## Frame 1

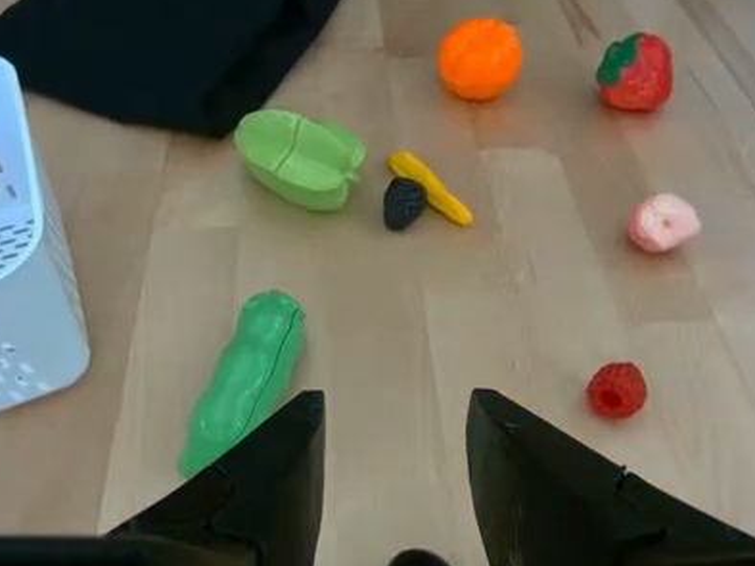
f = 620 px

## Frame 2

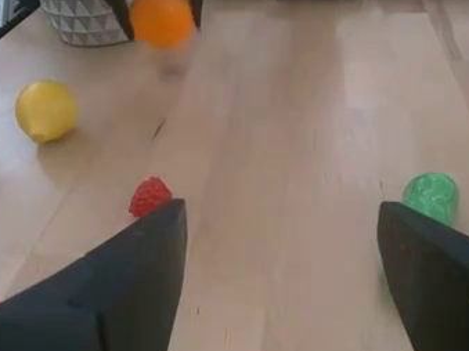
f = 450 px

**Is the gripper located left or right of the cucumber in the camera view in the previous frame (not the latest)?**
right

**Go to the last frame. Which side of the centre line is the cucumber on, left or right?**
right

